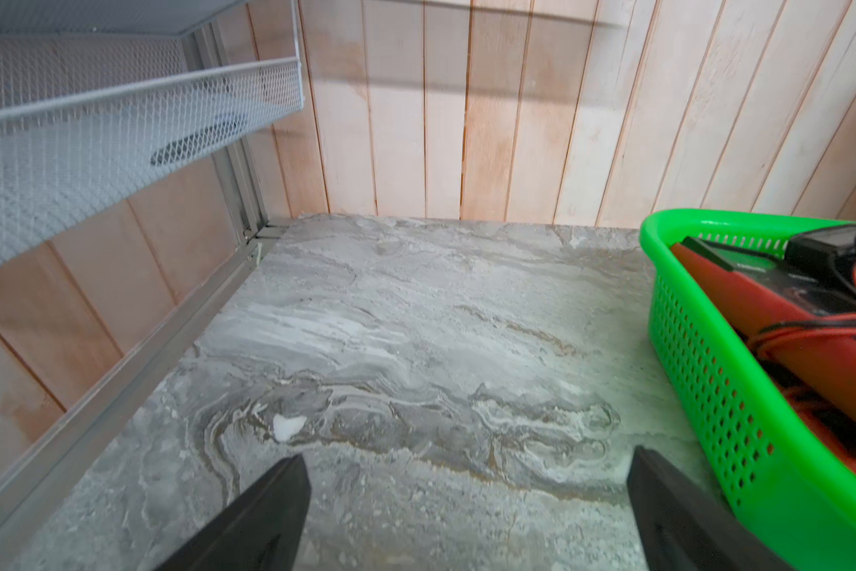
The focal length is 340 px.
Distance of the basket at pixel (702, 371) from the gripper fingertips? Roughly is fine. The gap is 0.18 m.
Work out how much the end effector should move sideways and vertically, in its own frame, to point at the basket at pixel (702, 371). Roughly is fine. Shift 0.14 m to the right and 0.06 m down.
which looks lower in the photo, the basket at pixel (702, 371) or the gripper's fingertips The gripper's fingertips are lower in the photo.
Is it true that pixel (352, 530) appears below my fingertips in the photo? Yes.
